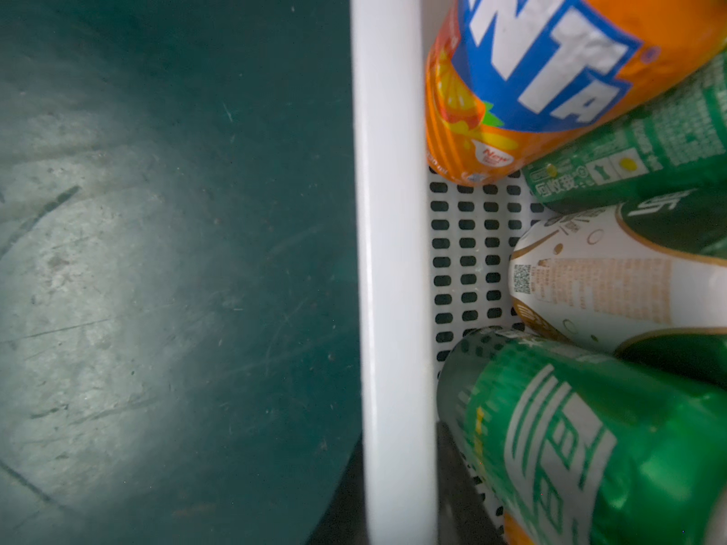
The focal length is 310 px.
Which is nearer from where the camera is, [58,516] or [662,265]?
[662,265]

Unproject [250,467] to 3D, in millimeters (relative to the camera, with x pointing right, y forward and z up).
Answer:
(-54, 158, -89)

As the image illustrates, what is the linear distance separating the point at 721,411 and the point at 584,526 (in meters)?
0.046

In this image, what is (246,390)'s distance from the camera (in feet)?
0.523

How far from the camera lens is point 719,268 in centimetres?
7.9

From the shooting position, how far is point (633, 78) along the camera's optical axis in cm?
7.4

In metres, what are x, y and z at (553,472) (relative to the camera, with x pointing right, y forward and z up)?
(0.058, 0.088, -0.057)

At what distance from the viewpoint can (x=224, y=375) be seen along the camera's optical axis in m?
0.158

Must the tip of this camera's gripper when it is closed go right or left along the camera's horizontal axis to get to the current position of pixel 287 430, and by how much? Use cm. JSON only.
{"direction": "left", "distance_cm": 4.9}

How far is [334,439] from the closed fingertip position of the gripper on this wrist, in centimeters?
8.0

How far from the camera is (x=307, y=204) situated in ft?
0.547

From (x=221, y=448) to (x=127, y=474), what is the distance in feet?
0.126

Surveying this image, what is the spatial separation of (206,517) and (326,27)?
0.791 feet

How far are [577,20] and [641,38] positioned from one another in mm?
15

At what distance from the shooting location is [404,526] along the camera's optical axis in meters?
0.063

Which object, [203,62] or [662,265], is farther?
[203,62]

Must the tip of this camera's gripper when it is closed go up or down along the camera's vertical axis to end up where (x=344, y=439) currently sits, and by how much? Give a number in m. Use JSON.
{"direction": "down", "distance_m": 0.033}

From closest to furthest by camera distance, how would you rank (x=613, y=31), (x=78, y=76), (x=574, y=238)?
(x=613, y=31), (x=574, y=238), (x=78, y=76)

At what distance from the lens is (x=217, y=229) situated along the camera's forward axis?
6.30 inches

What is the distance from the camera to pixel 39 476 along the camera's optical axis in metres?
0.147

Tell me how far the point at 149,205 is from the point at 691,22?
7.92 inches

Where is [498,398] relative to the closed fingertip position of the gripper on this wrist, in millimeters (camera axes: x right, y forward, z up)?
(41, 19, 3)

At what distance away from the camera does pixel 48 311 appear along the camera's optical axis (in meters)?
0.149

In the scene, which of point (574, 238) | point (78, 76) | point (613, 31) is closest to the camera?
point (613, 31)

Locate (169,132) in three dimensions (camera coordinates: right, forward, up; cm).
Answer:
(-9.2, 15.8, 6.3)

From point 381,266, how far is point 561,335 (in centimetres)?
11.9

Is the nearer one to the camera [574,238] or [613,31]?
[613,31]
